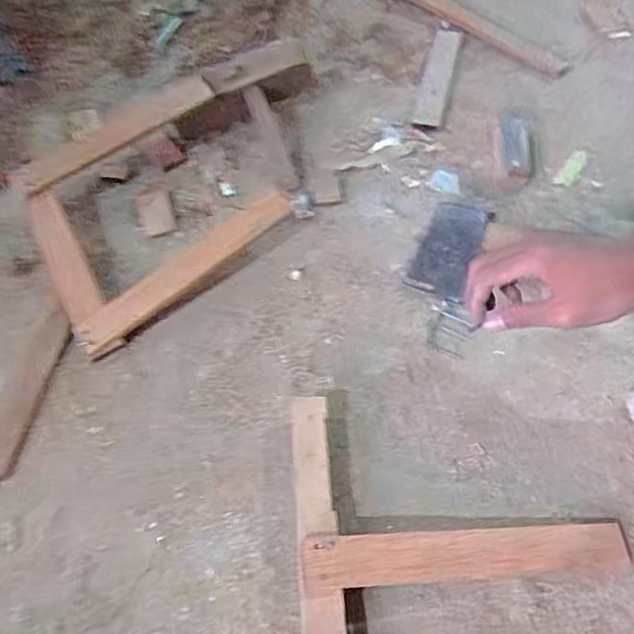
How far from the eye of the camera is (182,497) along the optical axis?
1.558 ft

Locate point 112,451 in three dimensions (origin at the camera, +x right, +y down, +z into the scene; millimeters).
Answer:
(-183, 120, 498)

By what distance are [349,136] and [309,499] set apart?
46.5 cm

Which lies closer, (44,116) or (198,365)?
(198,365)

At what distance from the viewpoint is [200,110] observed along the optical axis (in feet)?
2.180

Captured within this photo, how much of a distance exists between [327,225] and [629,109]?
0.441 meters

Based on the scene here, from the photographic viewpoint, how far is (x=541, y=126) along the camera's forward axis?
27.27 inches

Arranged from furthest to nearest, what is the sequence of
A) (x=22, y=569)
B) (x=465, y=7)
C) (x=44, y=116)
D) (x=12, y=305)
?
(x=465, y=7), (x=44, y=116), (x=12, y=305), (x=22, y=569)

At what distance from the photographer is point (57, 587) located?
434 millimetres

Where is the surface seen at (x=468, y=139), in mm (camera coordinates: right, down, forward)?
(192, -225, 705)

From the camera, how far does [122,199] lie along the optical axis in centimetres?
66.5

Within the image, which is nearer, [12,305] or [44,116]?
[12,305]

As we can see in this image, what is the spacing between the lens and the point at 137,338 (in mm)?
559

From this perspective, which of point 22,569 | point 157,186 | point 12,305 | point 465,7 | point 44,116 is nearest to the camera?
point 22,569

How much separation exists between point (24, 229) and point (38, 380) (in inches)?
7.41

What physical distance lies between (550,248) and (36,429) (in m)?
0.472

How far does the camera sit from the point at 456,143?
2.307 feet

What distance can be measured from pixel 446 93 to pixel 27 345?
1.943ft

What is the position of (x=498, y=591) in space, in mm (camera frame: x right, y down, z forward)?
(140, 211, 426)

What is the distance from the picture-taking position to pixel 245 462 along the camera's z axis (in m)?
0.489

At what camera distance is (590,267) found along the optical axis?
41.8 cm

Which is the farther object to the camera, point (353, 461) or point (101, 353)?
point (101, 353)

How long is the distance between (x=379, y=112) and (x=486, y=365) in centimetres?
38.6
